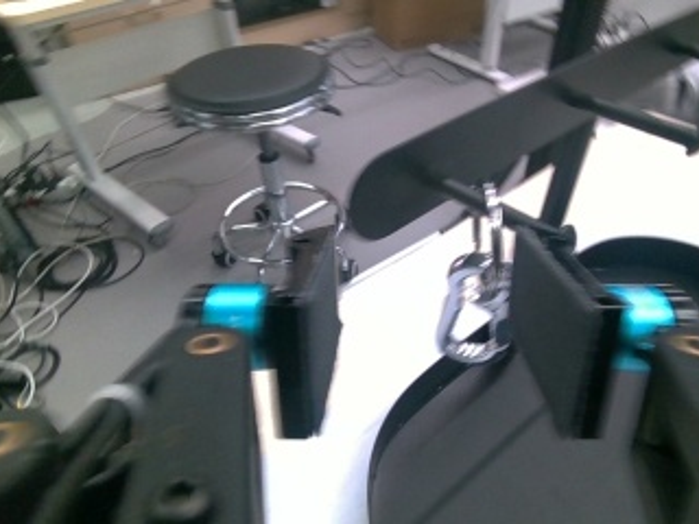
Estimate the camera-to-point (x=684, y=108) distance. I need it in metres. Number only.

1.54

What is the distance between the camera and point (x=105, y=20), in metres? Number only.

1.35

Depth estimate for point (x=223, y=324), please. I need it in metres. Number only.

0.08

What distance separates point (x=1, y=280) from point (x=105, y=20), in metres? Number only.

0.75

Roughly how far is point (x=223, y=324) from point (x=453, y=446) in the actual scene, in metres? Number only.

0.21

